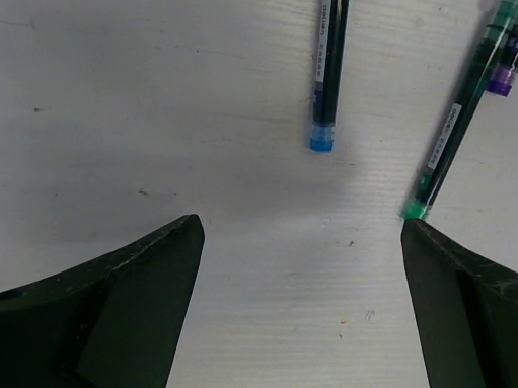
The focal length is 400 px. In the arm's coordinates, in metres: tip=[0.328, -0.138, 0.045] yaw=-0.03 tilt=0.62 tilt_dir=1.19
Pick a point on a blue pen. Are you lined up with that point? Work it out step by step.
Blue pen: at (335, 10)
Where the gripper would land if lowered straight down: (288, 201)
Offset right in the picture ≈ 0.017 m
Offset up in the picture ≈ 0.077 m
Picture right, in the arm's axes = (cos(yaw), sin(yaw)) = (cos(-0.03), sin(-0.03)) = (1.000, -0.030)
Picture up, in the arm's axes = (-sin(yaw), cos(yaw)) = (0.030, 1.000)
Move = offset right × picture right + offset up × picture up = 0.017 × (1.000, -0.030) + 0.077 × (0.030, 1.000) = (0.019, 0.076) m
Target = tip + move = (0.328, -0.138) + (0.019, 0.076) = (0.347, -0.062) m
Length of the move = √(0.019² + 0.076²) = 0.078 m
Lined up (within 0.02 m)? 0.078 ≥ 0.02, so no
